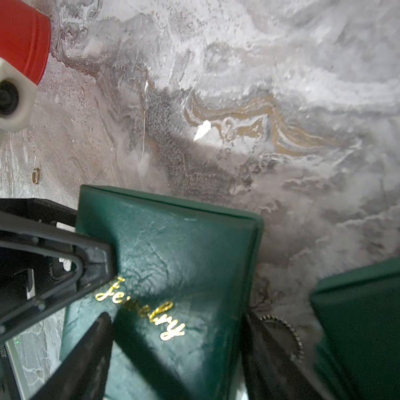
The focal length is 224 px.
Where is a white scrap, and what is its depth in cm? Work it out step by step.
Location: (202, 132)
Edges: (193, 138), (210, 121)
Size in pixels = √((210 − 193)² + (138 − 121)²) = 24 px
Real size ≈ 1.3 cm
Depth = focal length × real size / size in pixels = 224 × 1.3 / 24 = 12.1 cm
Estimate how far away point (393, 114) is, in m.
0.08
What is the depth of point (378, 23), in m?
0.08
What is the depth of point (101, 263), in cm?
9.7
